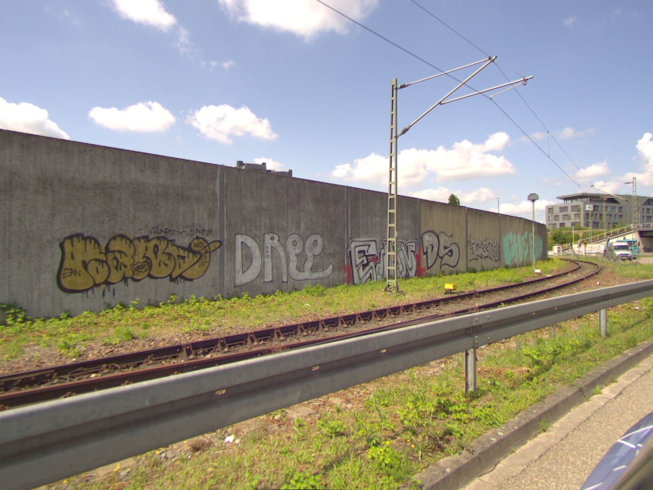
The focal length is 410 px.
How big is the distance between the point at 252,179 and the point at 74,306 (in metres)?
6.32

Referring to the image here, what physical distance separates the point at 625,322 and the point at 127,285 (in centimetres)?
1087

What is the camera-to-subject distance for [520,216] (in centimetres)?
3369

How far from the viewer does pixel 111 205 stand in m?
9.98

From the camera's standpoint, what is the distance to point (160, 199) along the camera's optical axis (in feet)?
35.8

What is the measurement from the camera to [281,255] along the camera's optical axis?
14.1m

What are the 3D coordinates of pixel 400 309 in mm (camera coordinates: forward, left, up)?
(10661, -1925, -1619)

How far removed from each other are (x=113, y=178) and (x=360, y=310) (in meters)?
7.18

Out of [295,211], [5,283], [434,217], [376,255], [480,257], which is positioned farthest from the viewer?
[480,257]

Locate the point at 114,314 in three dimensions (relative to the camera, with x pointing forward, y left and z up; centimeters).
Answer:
(926, 499, -157)

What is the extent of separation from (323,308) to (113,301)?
5.47m

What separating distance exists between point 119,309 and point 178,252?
2131mm

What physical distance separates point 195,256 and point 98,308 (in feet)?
9.47

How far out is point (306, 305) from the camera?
1149 centimetres

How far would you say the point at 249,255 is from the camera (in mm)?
13098

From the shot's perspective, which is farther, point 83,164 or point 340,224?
point 340,224

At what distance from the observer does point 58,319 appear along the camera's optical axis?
893 cm

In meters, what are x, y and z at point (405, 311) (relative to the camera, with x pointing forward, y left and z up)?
(10.69, -2.06, -1.66)

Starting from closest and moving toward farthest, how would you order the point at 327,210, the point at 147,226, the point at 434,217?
the point at 147,226 < the point at 327,210 < the point at 434,217

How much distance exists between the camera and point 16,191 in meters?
8.53

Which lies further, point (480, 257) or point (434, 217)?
point (480, 257)

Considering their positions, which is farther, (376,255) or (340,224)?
(376,255)

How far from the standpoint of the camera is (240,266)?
12806 millimetres
